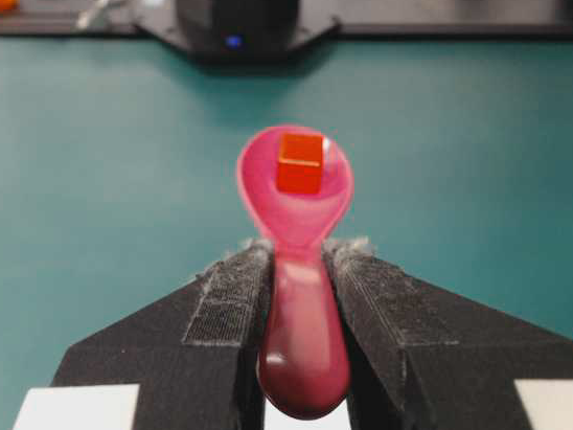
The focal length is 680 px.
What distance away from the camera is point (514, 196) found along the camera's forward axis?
52.5 centimetres

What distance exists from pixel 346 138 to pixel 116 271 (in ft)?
0.734

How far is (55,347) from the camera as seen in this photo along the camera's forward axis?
408 mm

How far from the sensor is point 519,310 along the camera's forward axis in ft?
1.462

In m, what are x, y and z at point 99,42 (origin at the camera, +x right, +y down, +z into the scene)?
(-0.181, -0.167, 0.658)

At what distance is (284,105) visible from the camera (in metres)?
0.597

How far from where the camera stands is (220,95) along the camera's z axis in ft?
1.979

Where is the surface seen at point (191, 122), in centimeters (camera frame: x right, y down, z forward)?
(-8.0, -7.8, 57.4)

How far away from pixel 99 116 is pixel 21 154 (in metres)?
0.074

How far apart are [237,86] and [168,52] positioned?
0.085 m

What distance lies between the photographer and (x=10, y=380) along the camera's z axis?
1.281ft

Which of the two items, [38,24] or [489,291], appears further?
[38,24]

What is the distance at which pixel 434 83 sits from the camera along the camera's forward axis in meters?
0.630

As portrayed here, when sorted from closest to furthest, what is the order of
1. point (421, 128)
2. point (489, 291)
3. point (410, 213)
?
point (489, 291), point (410, 213), point (421, 128)

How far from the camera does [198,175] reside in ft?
1.726

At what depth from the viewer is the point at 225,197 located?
510 millimetres

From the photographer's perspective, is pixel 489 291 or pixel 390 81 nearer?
pixel 489 291

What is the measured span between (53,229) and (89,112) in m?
0.140

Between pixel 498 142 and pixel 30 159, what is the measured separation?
379 millimetres

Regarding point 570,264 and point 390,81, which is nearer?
point 570,264

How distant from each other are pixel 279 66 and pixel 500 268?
28.8 cm

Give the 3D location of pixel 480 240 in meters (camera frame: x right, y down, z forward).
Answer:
(0.139, 0.018, 0.490)

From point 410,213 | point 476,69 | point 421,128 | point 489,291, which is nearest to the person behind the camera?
point 489,291
